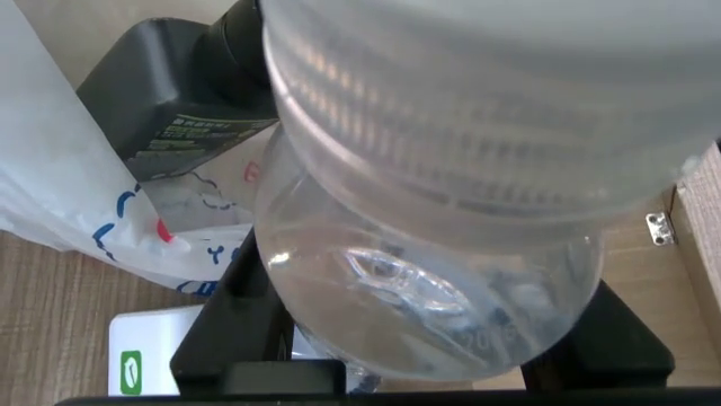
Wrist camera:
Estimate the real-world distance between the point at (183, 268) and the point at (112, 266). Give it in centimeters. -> 8.2cm
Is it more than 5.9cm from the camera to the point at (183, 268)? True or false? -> true
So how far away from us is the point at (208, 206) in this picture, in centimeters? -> 21.9cm
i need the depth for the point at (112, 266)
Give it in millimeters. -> 180mm
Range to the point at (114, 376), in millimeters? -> 163mm
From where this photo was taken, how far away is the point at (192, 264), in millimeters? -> 128mm
